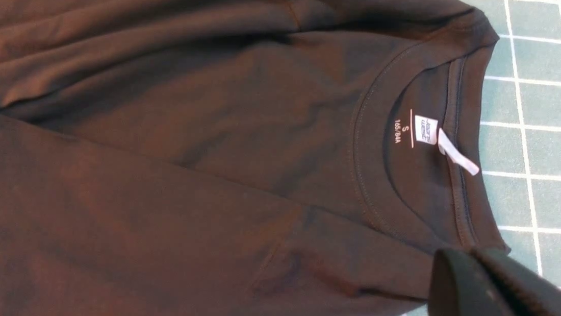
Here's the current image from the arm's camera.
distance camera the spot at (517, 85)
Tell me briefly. About 35.8 cm.
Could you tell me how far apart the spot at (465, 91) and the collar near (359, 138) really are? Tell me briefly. Straight line: 9.3 cm.
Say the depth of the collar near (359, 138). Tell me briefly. Estimated at 33.3 cm.
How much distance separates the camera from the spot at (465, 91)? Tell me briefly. That's 34.8 cm.
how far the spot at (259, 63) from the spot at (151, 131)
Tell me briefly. About 9.3 cm apart.
